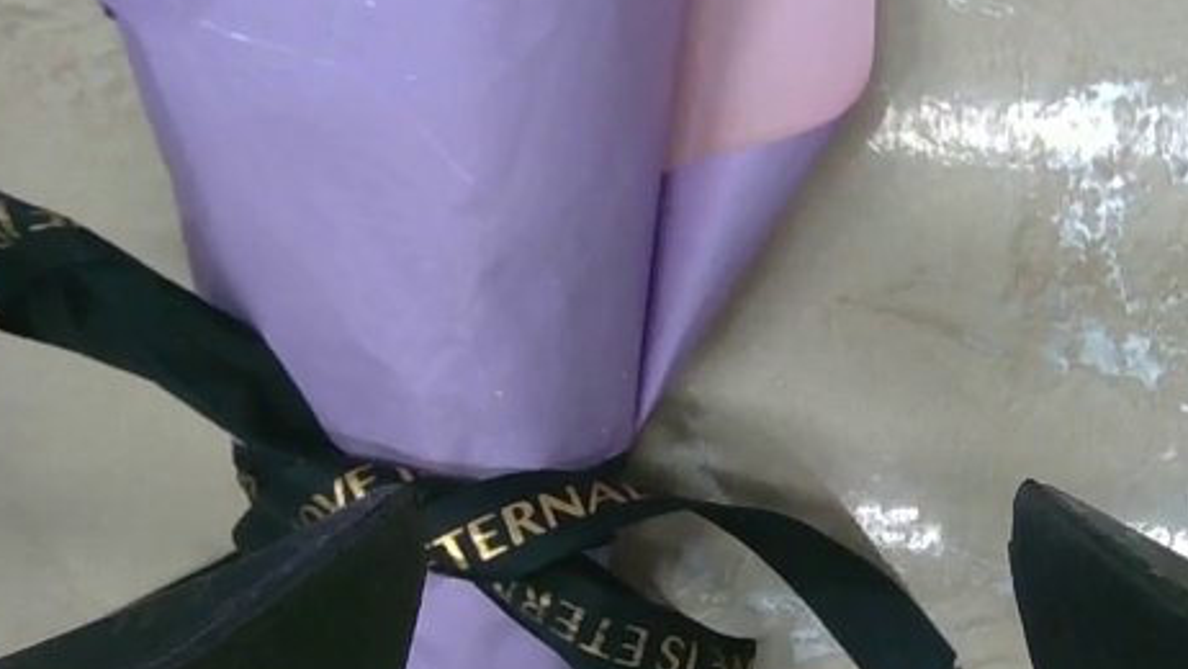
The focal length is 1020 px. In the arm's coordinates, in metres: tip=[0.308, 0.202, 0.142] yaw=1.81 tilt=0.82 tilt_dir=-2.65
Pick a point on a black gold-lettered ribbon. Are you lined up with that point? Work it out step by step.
Black gold-lettered ribbon: pixel (513, 536)
Going straight down, the gripper lands at: (844, 412)
Offset right in the picture ~ -0.069 m
Offset up in the picture ~ -0.025 m
Picture right, in the arm's axes = (cos(yaw), sin(yaw)) = (cos(1.81), sin(1.81)) = (-0.237, 0.972)
Picture up, in the arm's axes = (-sin(yaw), cos(yaw)) = (-0.972, -0.237)
Move = offset right * picture right + offset up * picture up = -0.069 * (-0.237, 0.972) + (-0.025) * (-0.972, -0.237) = (0.041, -0.061) m
Target = tip + move = (0.308, 0.202) + (0.041, -0.061) = (0.349, 0.141) m
Length of the move = sqrt(0.041**2 + (-0.061)**2) = 0.073 m
Lined up (within 0.02 m)? 0.073 >= 0.02, so no
